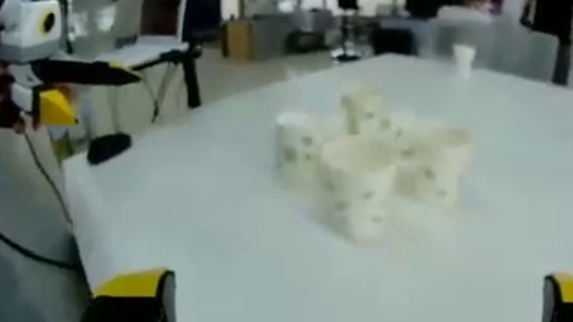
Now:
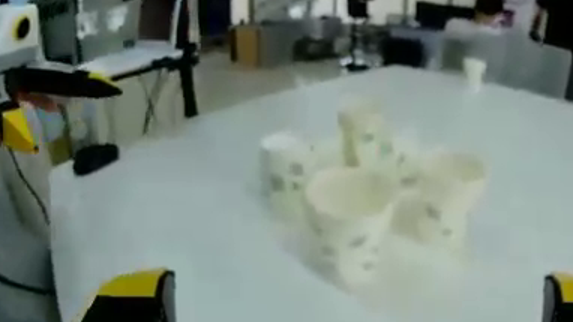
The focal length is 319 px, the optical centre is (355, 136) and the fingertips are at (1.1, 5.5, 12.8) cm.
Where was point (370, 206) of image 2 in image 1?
[377, 161]
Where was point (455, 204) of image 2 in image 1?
[448, 167]
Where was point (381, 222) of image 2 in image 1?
[386, 179]
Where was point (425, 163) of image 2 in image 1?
[421, 134]
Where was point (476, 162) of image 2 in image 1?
[467, 133]
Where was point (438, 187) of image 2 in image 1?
[434, 154]
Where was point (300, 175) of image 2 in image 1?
[311, 146]
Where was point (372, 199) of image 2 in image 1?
[379, 157]
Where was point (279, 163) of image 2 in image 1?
[292, 137]
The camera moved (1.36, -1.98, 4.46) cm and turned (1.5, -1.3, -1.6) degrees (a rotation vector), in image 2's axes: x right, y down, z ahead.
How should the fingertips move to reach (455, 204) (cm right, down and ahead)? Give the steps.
Match in image 1: (448, 167)
Lens distortion: too large to triangulate
Depth by eye ≈ 27.6 cm
Right of the camera ≈ 9.1 cm
Down from the camera ≈ 6.2 cm
From the fingertips = (right, down, depth) − fingertips = (9.1, 6.2, 27.6) − (1.1, 5.5, 12.8) = (8.0, 0.7, 14.8) cm
Between the fingers? no
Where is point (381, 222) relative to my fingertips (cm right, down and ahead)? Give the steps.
Match in image 1: (386, 179)
Lens distortion: too large to triangulate
Depth by eye ≈ 23.2 cm
Right of the camera ≈ 2.0 cm
Down from the camera ≈ 6.4 cm
From the fingertips = (right, down, depth) − fingertips = (2.0, 6.4, 23.2) − (1.1, 5.5, 12.8) = (0.9, 0.9, 10.4) cm
Between the fingers? no
